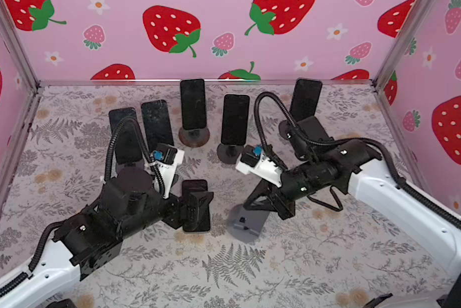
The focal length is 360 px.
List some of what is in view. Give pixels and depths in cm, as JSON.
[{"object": "tall black phone on wood", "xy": [193, 108], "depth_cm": 100.8}]
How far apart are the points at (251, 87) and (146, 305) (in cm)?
73.5
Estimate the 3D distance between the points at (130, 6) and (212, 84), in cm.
37.0
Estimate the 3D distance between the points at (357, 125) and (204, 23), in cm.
56.9
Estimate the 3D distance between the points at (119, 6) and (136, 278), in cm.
73.4
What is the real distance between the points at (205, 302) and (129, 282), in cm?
17.7
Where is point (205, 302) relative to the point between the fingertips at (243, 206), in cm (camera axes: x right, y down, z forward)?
-7.8, 22.4, 4.3
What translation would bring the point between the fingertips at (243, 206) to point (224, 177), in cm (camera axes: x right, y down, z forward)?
-1.7, -2.0, 24.1
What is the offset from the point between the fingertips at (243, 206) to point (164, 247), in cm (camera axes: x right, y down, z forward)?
-17.4, 13.0, 12.3
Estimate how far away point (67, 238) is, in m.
0.540
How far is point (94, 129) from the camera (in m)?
1.112
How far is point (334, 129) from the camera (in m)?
1.111
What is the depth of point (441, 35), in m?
0.964
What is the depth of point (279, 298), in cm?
81.6
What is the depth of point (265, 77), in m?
1.259
